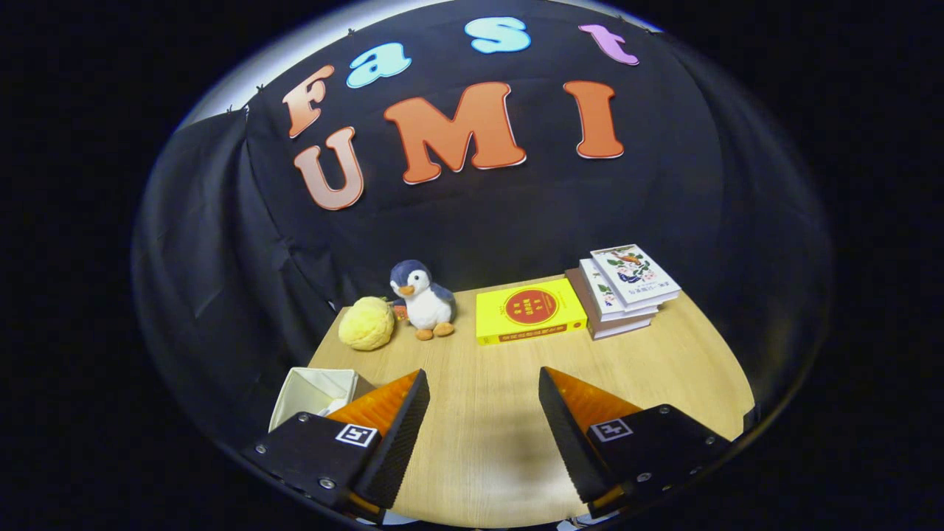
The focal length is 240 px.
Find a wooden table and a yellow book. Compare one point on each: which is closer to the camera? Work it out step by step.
Wooden table: pixel (487, 435), depth ≈ 34.3 cm
Yellow book: pixel (529, 313), depth ≈ 55.4 cm
Compare the depths: 34.3 < 55.4
Answer: wooden table
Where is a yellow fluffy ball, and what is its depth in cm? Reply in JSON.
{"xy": [366, 323], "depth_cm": 55.9}
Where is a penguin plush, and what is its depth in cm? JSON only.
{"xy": [424, 299], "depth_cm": 57.8}
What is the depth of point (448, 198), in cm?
66.6
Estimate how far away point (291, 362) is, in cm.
81.2
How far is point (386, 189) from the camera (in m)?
0.671
